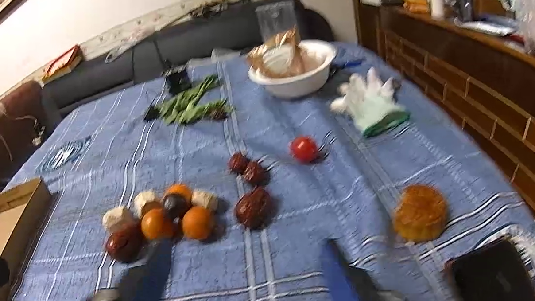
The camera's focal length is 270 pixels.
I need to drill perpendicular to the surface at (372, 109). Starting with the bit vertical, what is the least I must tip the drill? 24°
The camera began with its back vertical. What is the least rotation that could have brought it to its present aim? 34°
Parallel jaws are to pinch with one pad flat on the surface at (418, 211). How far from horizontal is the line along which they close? 77°
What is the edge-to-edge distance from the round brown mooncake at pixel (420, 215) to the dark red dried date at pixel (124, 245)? 23.2 cm
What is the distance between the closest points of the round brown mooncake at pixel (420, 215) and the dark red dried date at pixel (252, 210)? 11.1 cm
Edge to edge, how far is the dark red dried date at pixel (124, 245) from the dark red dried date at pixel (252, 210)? 9.7 cm
